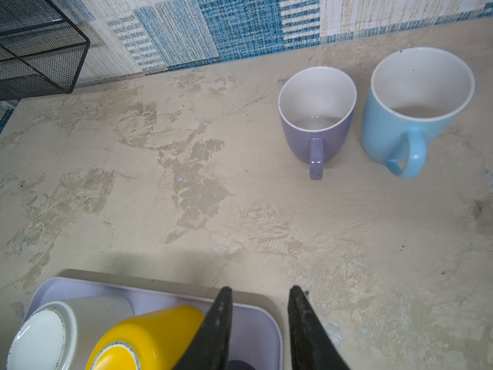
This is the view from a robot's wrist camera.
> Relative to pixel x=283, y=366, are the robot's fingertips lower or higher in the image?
higher
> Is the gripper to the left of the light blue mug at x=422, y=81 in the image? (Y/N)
Y
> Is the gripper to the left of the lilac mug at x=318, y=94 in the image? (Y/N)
Y
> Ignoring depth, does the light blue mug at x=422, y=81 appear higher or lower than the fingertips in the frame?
higher
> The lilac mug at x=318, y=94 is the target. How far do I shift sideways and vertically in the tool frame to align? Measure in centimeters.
right 8.2 cm, up 6.0 cm
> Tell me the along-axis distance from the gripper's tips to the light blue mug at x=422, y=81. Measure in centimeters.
18.5 cm
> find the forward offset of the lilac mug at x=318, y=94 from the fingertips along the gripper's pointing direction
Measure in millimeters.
239 mm
